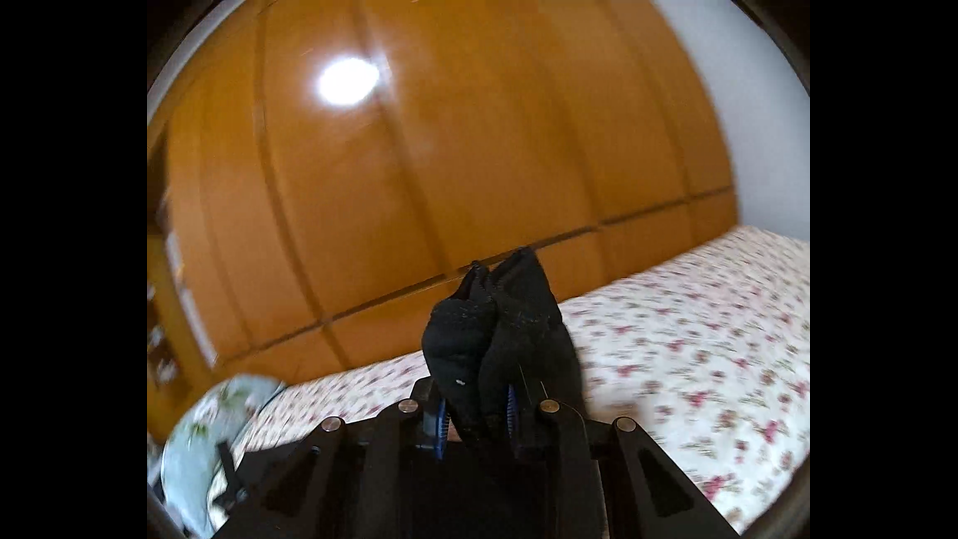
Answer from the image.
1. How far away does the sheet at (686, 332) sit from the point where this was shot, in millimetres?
The sheet at (686, 332) lies at roughly 327 millimeters from the camera.
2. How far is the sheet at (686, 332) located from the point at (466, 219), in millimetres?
The segment joining the sheet at (686, 332) and the point at (466, 219) has a length of 505 millimeters.
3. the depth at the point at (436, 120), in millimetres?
The point at (436, 120) is at a depth of 483 millimeters.
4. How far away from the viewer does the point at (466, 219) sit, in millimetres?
From the viewpoint of this photo, the point at (466, 219) is 558 millimeters away.
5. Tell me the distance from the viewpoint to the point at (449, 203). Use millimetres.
The depth of the point at (449, 203) is 545 millimeters.
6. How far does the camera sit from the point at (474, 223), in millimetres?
The camera is separated from the point at (474, 223) by 561 millimeters.
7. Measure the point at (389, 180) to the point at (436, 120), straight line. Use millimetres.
The distance from the point at (389, 180) to the point at (436, 120) is 178 millimeters.
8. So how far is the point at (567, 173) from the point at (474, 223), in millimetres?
As the crow flies, the point at (567, 173) to the point at (474, 223) is 253 millimeters.
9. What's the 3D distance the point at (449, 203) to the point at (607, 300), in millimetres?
Straight-line distance, the point at (449, 203) to the point at (607, 300): 424 millimeters.
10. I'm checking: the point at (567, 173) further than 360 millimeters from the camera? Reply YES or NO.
YES.
